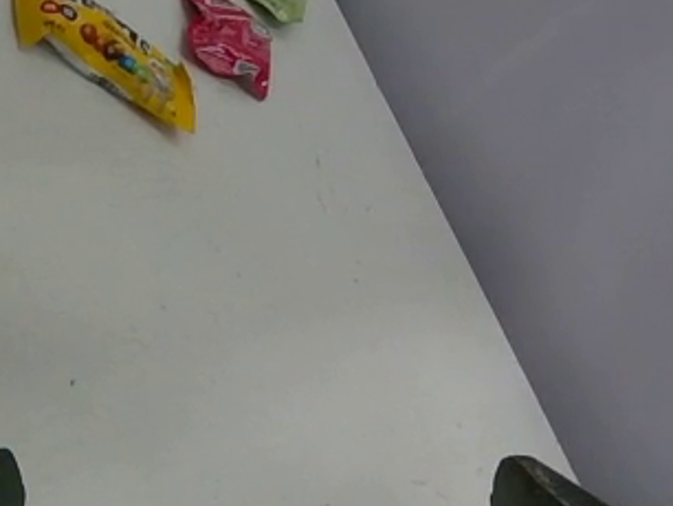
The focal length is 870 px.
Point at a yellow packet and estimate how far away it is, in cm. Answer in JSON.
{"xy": [91, 38], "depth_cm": 52.8}
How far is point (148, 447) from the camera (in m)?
0.454
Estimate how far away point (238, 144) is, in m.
0.631
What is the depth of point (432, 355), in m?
0.695
